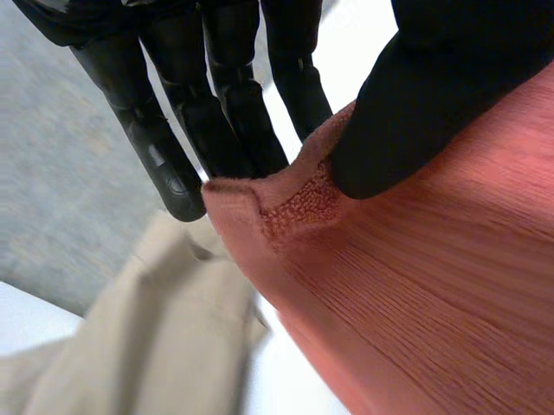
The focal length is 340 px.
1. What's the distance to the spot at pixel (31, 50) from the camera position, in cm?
46.9 cm.
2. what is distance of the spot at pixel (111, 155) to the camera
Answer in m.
0.537 m.
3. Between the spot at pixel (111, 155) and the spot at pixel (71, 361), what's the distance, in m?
0.386 m.
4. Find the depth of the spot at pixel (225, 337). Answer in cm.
17.8 cm.
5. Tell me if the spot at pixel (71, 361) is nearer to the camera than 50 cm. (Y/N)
Y.
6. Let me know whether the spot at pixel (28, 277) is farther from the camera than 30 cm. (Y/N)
Y.
